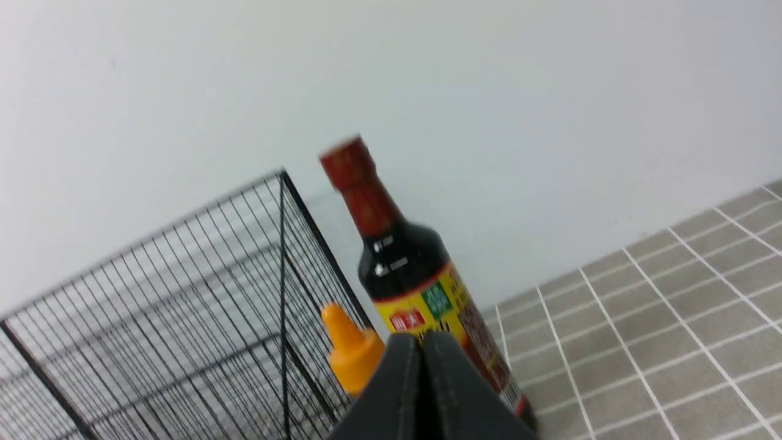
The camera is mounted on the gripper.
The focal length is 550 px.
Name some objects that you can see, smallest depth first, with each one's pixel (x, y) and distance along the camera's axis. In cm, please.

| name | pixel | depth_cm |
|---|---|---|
| orange plastic bottle | [356, 354] | 30.0 |
| dark sauce bottle | [405, 268] | 35.8 |
| black wire rack | [208, 325] | 64.1 |

